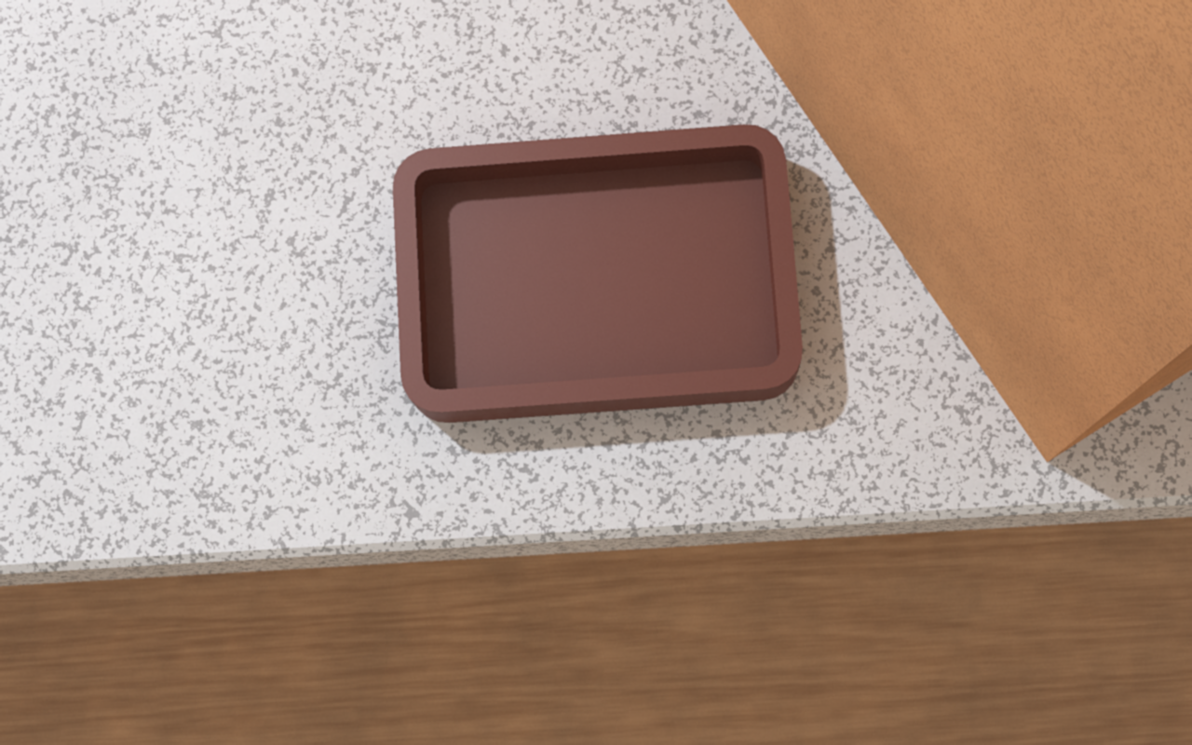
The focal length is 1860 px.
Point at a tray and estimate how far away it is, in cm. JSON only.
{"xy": [596, 274], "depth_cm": 44.6}
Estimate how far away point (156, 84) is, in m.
0.465
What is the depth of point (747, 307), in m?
0.443
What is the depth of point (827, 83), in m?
0.421
